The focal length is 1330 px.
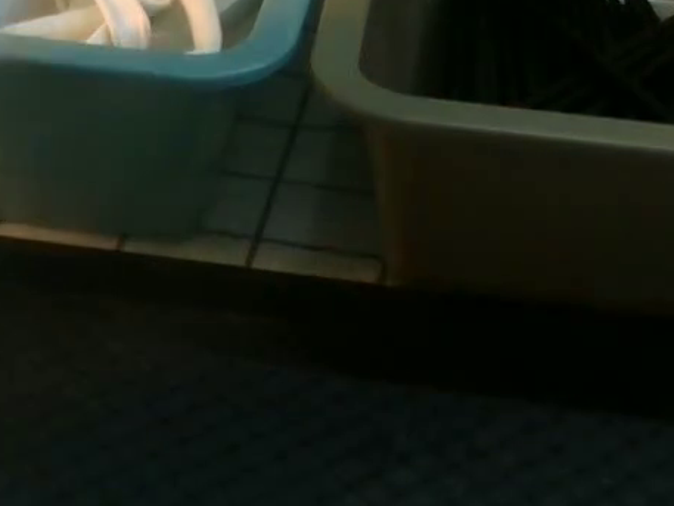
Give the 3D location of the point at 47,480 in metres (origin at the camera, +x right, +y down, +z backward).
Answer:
(-0.087, 0.068, -0.396)

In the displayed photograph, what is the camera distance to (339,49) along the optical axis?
0.424m

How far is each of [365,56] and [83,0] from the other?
0.136 m

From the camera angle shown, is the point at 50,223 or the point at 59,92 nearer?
the point at 59,92

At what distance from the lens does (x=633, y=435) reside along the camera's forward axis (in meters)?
0.425

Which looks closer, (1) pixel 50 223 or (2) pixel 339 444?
(2) pixel 339 444

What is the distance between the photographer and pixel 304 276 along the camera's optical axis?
454 millimetres

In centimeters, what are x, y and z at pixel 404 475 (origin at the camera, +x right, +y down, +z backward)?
(2.1, 6.8, -40.7)

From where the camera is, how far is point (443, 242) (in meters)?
0.443

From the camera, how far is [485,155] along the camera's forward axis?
406 millimetres

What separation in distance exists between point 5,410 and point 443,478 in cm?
14.0

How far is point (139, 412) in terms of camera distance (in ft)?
1.381

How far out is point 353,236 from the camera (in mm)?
502

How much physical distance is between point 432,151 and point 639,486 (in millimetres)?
119

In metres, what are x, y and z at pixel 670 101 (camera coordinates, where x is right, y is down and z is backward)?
(0.132, -0.060, -0.555)

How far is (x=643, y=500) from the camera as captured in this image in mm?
405

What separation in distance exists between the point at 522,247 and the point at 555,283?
0.022 m

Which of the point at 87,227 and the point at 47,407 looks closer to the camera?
the point at 47,407

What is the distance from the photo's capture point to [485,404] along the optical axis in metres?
0.433

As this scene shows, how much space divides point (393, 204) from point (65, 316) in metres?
0.118

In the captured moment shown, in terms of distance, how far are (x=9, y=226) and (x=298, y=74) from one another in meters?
0.156
